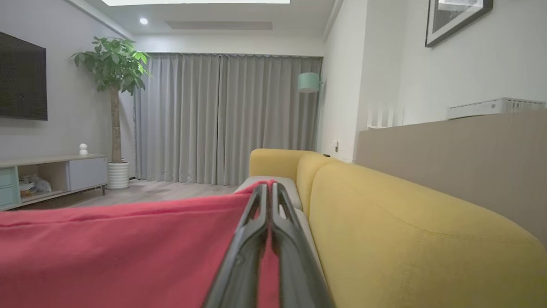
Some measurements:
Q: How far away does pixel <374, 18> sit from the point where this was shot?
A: It's 160.2 centimetres away.
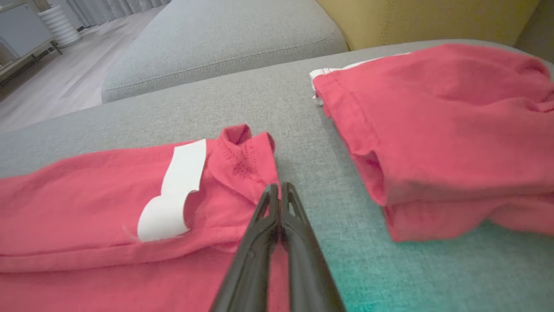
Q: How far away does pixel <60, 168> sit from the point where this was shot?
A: It's 15.4 centimetres away.
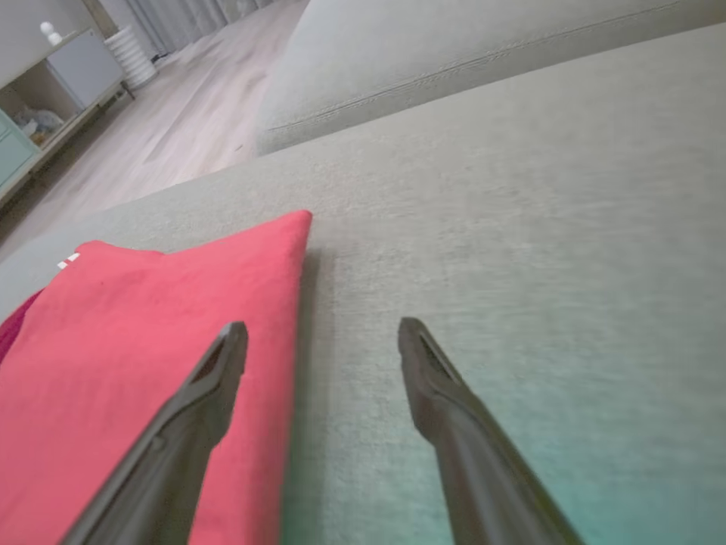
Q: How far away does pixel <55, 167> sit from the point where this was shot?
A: It's 215.3 centimetres away.
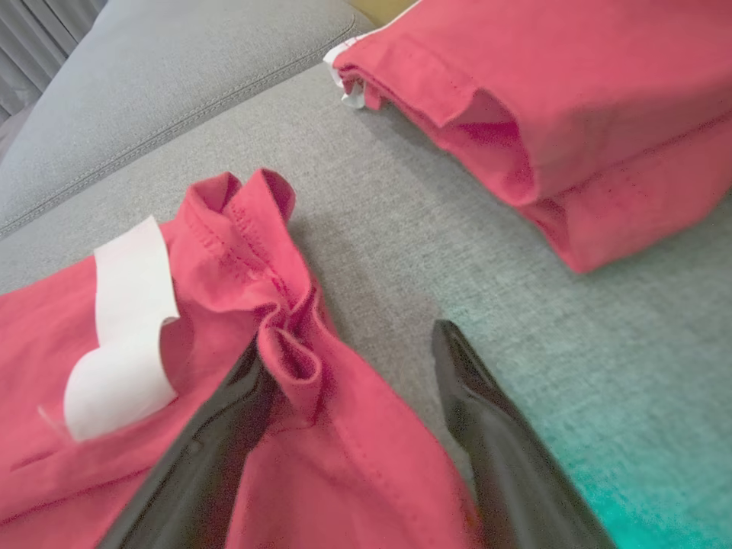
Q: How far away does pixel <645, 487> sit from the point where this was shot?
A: It's 6.6 centimetres away.
